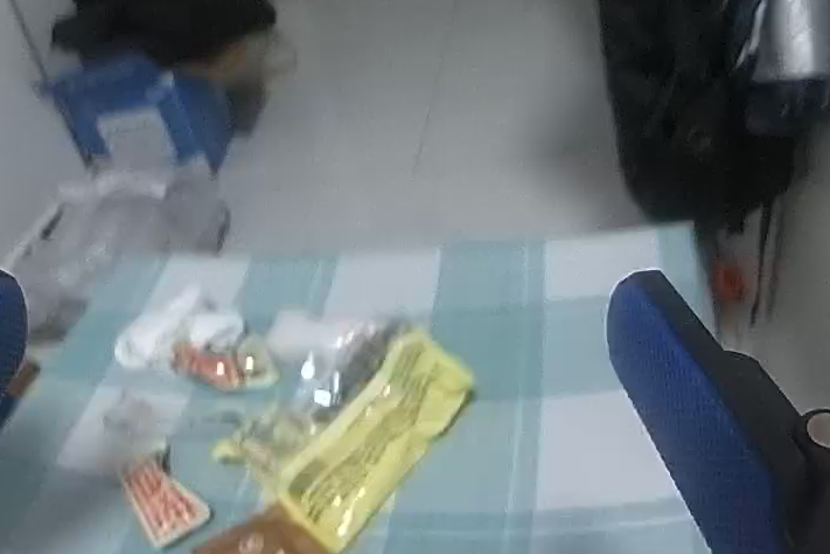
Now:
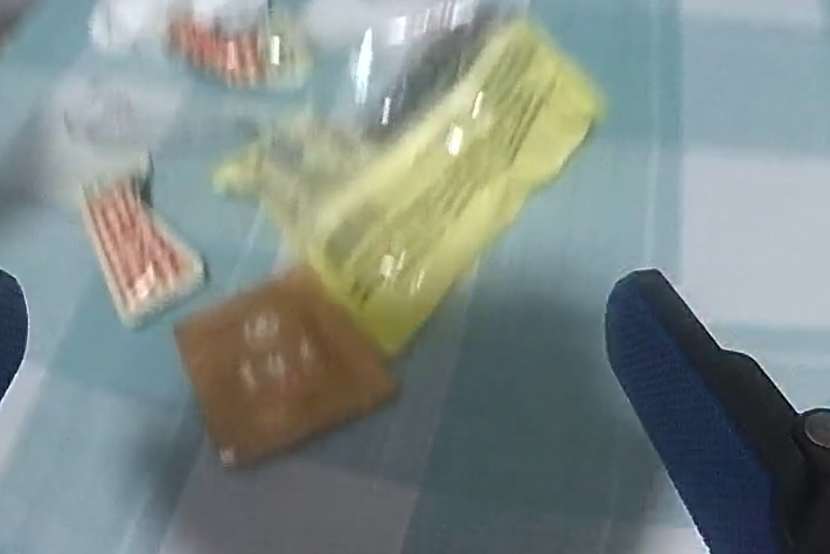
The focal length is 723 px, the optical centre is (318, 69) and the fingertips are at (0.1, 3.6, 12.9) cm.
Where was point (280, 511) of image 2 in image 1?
out of view
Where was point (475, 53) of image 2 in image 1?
[385, 354]
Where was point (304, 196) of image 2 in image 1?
[273, 459]
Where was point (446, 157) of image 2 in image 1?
[367, 425]
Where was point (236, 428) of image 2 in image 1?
out of view
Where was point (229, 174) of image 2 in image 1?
[223, 449]
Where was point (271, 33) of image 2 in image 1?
[247, 353]
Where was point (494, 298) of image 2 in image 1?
[406, 513]
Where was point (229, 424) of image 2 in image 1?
out of view
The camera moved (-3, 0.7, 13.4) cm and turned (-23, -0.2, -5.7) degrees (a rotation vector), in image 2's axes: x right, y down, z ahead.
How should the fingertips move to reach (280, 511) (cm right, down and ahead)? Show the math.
Same point in image 1: out of view, so can't triangulate
Estimated depth ≈ 19.3 cm
Right of the camera ≈ -1.2 cm
Down from the camera ≈ 13.6 cm
Offset = (right, down, depth) − fingertips = (-1.2, 13.6, 19.3) − (0.1, 3.6, 12.9) = (-1.3, 10.0, 6.4) cm
Is that point where the fingertips would close? no
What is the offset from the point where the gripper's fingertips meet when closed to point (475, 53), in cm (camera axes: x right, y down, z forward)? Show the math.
Same point in image 1: (385, 354)
Lens distortion: noticeable, but triangulation still works here
Without the rotation = (385, 354) rotated by (23, 0.2, 5.7) degrees = (370, 56)
Disparity in x = 370 − 475 = -105 px
Pixels from centre = 370 − 318 = 52 px
Depth = (focal length × move right − pixels from centre × move ahead) ÷ disparity = (723 × (-3) − 52 × 13.4) ÷ (-105) = (-2169 − 696.8) ÷ (-105) = -2865.8 ÷ (-105) = 27.3 cm
Right of the camera = (x − centre x) × depth ÷ focal length = (475 − 318) × 27.3 ÷ 723 = 5.9 cm
Down from the camera = (y − centre y) × depth ÷ focal length = (53 − 69) × 27.3 ÷ 723 = -0.6 cm
Offset = (right, down, depth) − fingertips = (5.9, -0.6, 27.3) − (0.1, 3.6, 12.9) = (5.8, -4.2, 14.4) cm
Is that point where the fingertips would close? no
